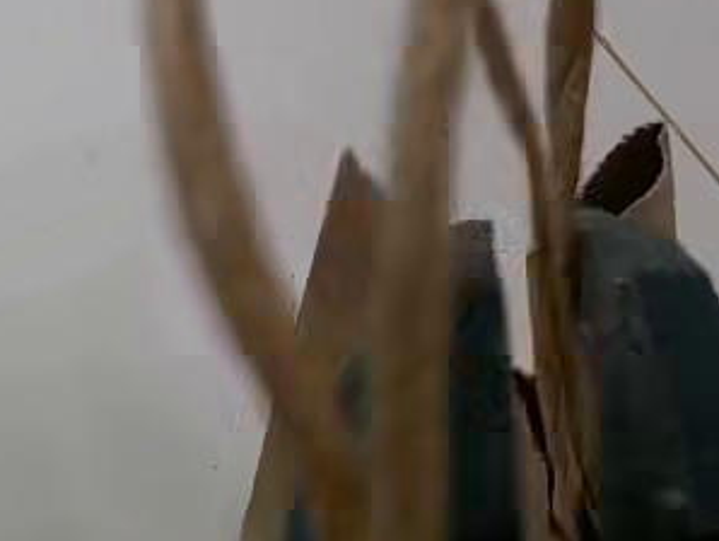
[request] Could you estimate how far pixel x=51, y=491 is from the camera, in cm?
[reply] 28.6 centimetres.
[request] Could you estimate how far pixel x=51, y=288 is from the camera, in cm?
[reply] 34.6 centimetres.
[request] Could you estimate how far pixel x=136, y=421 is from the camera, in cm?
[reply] 29.8 centimetres.
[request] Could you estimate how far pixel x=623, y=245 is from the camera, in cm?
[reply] 8.1 centimetres.
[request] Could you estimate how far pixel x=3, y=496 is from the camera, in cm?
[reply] 28.8 centimetres.
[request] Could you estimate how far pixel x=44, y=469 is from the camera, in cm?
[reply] 29.2 centimetres.
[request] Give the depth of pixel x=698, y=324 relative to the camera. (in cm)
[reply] 7.1 centimetres.
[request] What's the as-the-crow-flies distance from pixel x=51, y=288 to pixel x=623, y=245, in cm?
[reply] 29.5 centimetres.
